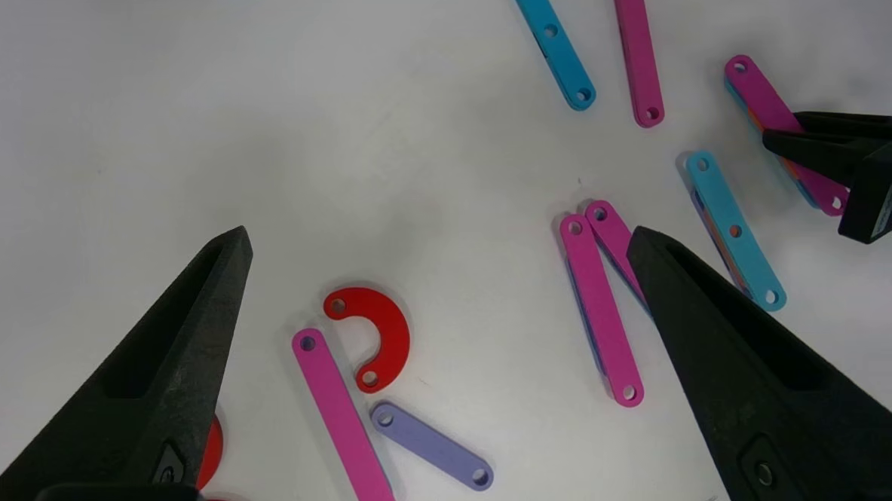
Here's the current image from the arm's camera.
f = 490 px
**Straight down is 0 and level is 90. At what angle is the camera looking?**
about 11 degrees

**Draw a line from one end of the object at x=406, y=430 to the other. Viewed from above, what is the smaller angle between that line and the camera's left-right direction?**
about 32 degrees

